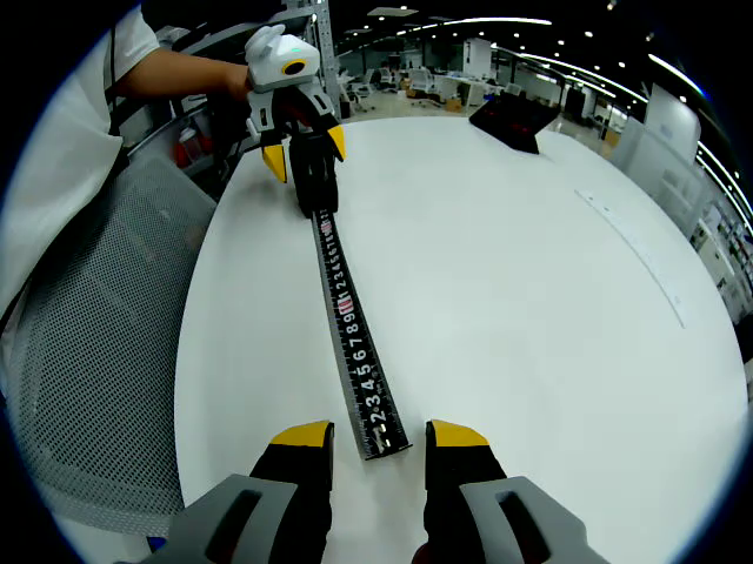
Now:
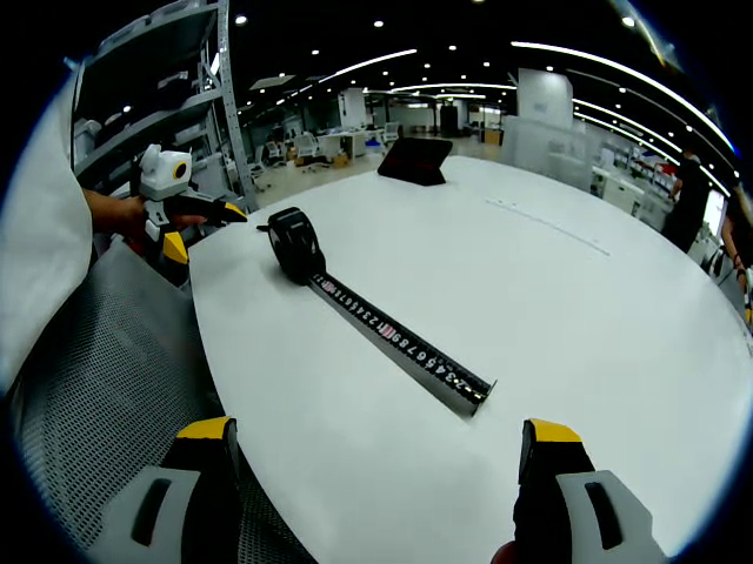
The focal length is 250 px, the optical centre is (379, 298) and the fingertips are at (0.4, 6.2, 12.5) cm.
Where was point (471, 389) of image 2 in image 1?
[386, 431]
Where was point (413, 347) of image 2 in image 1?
[358, 339]
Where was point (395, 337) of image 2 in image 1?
[348, 317]
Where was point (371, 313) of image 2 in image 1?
[343, 274]
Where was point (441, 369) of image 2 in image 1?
[370, 385]
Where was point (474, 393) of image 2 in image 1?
[386, 437]
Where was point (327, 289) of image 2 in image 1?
[323, 230]
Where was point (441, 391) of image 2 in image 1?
[353, 413]
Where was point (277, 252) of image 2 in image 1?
[294, 176]
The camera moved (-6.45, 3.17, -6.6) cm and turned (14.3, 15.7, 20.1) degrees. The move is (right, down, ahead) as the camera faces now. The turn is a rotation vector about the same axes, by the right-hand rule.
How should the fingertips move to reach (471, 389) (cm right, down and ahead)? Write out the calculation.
Same point in image 1: (386, 431)
Lens distortion: small
Corrected for the turn = (386, 431) rotated by (-14.3, -15.7, -20.1) degrees = (380, 525)
Parallax in y = 525 - 389 = 136 px
Pixels from centre = 525 - 298 = 227 px
Depth = (focal length * move down - pixels from centre * move ahead) / parallax = (250 * 3.17 - 227 * (-6.6)) / 136 = (792.5 - (-1498.2)) / 136 = 2290.7 / 136 = 16.8 cm
Right of the camera ~ 6.9 cm
Down from the camera ~ 6.8 cm
From the fingertips = (right, down, depth) - fingertips = (6.9, 6.8, 16.8) - (0.4, 6.2, 12.5) = (6.5, 0.6, 4.3) cm
Is that point where the fingertips would close? no
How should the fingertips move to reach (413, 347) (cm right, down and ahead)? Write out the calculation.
Same point in image 1: (358, 339)
Lens distortion: small
Corrected for the turn = (358, 339) rotated by (-14.3, -15.7, -20.1) degrees = (312, 429)
Parallax in x = 312 - 413 = -101 px
Pixels from centre = 312 - 379 = -67 px
Depth = (focal length * move right - pixels from centre * move ahead) / parallax = (250 * (-6.45) - (-67) * (-6.6)) / (-101) = (-1612.5 - 442.2) / (-101) = -2054.7 / (-101) = 20.3 cm
Right of the camera = (x - centre x) * depth / focal length = (413 - 379) * 20.3 / 250 = 2.8 cm
Down from the camera = (y - centre y) * depth / focal length = (347 - 298) * 20.3 / 250 = 4.0 cm
From the fingertips = (right, down, depth) - fingertips = (2.8, 4.0, 20.3) - (0.4, 6.2, 12.5) = (2.4, -2.2, 7.8) cm
Is that point where the fingertips would close? no
